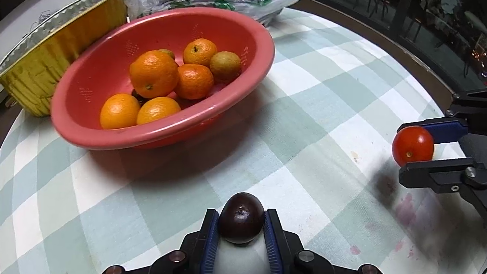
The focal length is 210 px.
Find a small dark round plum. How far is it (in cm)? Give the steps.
Position in the image: (242, 223)
Edge pixels: (229, 242), (254, 196)
Apparent size = √((254 - 229)² + (242 - 196)²) = 52 px
True size ≈ 2.9 cm
Distance = focal length × true size / apparent size = 210 × 2.9 / 52 = 11.7 cm
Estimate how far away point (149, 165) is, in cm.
15.4
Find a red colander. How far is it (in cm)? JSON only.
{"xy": [117, 142], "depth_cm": 9.7}
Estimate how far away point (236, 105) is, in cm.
18.5
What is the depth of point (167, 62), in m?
0.139
